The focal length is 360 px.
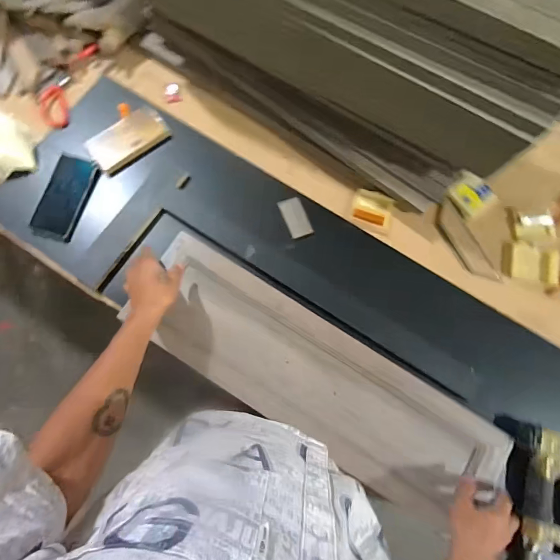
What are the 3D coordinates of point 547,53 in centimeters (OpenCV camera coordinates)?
(31.5, -26.7, 46.1)

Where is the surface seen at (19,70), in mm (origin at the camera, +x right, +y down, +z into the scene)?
(-530, -421, 706)

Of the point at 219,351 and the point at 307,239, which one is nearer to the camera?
the point at 219,351

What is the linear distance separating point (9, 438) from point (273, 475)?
0.233 meters

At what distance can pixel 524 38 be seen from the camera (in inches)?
18.74

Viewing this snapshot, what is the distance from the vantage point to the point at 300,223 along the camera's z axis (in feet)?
2.253

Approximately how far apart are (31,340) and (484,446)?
60.92 inches

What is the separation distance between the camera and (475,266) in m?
0.710

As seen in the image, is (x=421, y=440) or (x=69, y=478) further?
(x=421, y=440)

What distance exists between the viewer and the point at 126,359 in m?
0.443

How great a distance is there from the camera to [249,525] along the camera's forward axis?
231 mm

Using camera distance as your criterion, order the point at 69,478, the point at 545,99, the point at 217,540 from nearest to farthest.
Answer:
the point at 217,540
the point at 69,478
the point at 545,99

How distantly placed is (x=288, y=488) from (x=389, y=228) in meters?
0.530

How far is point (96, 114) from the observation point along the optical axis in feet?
2.291

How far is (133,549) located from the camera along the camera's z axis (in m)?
0.188

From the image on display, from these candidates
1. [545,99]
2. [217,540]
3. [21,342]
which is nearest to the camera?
[217,540]

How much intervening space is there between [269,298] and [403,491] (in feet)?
1.258

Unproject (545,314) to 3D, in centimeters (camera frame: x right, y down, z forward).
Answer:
(49.9, 6.9, 70.6)

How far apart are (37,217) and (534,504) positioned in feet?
3.244

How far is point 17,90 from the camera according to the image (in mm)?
701

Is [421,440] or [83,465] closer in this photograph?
[83,465]

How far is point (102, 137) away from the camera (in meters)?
0.684

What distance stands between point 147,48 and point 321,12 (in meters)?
0.370
